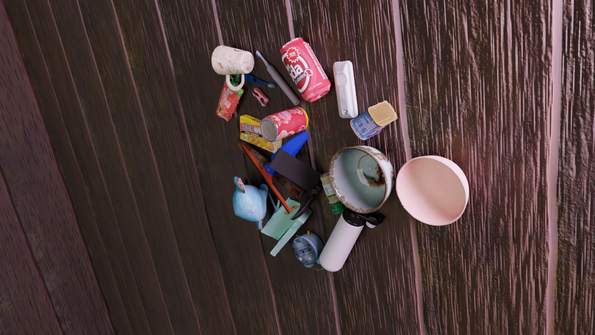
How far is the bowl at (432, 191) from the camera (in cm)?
89.7
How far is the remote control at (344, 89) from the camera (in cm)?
100.4
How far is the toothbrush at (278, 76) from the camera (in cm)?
113.7
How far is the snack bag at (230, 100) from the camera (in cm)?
127.7
